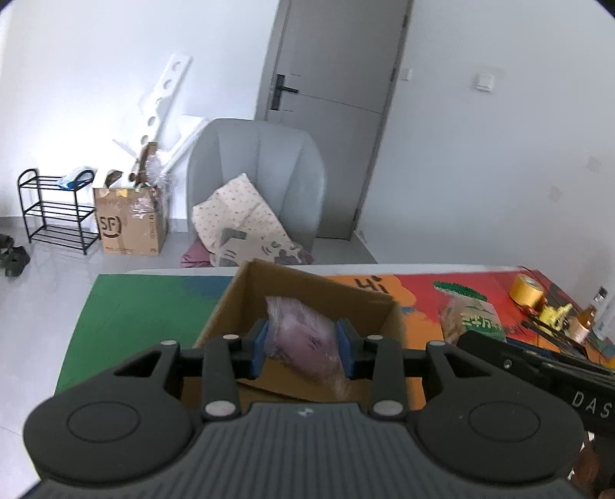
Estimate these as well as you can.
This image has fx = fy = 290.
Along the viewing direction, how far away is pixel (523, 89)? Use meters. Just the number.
0.739
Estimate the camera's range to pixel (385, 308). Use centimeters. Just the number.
26.8
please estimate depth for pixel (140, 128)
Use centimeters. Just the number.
132.2
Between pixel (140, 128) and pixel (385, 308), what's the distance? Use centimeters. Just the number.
166.1
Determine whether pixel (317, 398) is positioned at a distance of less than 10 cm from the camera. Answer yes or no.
no
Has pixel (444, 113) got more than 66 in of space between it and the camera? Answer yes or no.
no
